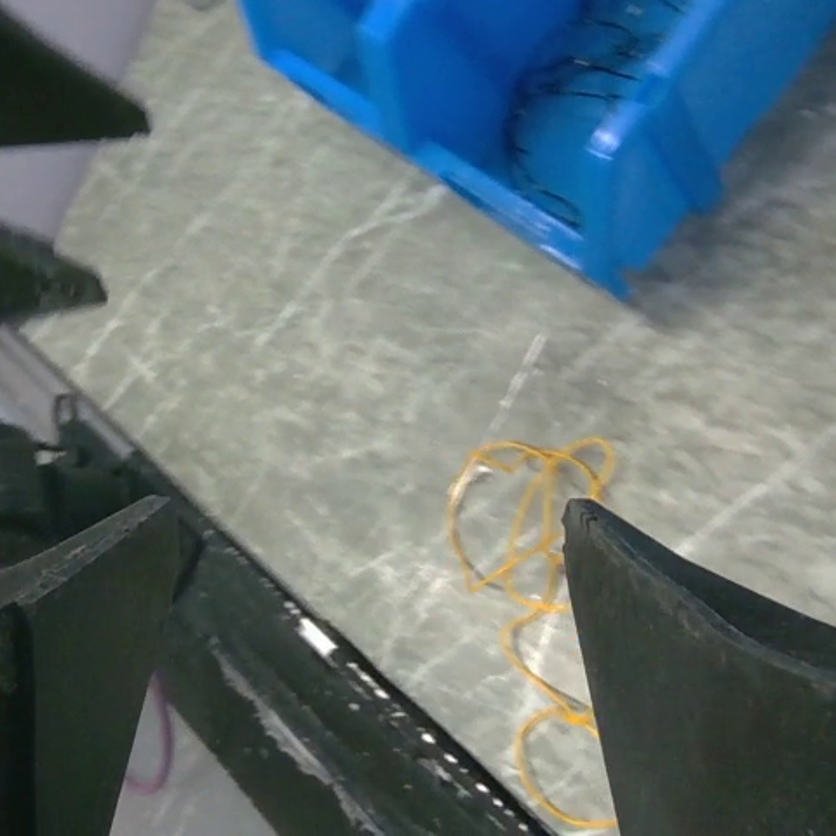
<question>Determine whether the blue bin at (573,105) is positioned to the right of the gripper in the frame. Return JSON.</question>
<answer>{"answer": true}</answer>
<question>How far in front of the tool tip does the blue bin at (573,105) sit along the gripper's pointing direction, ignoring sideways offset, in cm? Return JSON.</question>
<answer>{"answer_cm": 32.2}</answer>
